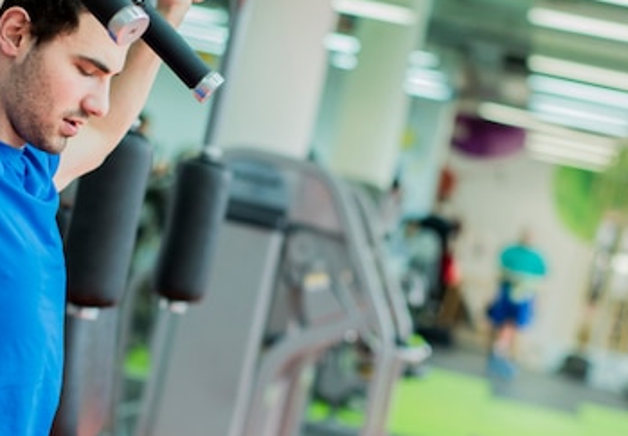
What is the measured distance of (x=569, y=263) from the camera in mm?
19595

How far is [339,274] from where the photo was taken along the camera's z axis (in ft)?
15.9

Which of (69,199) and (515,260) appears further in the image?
(515,260)

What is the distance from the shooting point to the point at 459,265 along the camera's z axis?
19.7 m

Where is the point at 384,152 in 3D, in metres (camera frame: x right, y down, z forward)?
(0.62, -0.58, 11.53)

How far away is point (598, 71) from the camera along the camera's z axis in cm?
1388

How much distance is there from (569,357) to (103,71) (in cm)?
1479

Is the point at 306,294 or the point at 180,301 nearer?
the point at 180,301

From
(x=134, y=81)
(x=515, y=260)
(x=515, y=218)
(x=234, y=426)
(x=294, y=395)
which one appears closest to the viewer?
(x=134, y=81)

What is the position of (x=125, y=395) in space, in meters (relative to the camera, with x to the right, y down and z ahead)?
(-0.94, 0.88, 6.51)

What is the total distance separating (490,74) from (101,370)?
1511cm

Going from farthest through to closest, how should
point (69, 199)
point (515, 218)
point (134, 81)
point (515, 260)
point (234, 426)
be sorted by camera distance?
1. point (515, 218)
2. point (515, 260)
3. point (234, 426)
4. point (69, 199)
5. point (134, 81)

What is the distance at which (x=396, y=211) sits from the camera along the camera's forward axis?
7.71 metres

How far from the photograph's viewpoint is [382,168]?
11.6 metres

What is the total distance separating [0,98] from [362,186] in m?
5.97

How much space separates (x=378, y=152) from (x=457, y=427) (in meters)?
3.60

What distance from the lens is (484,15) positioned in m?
14.0

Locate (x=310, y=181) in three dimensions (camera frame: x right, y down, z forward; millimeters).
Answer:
(-13, -136, 4861)

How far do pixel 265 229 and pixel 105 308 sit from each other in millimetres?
2552

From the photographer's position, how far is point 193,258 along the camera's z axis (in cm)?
258

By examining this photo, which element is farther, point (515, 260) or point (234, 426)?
point (515, 260)

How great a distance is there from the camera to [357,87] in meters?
11.6

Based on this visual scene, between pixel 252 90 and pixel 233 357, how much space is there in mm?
1722
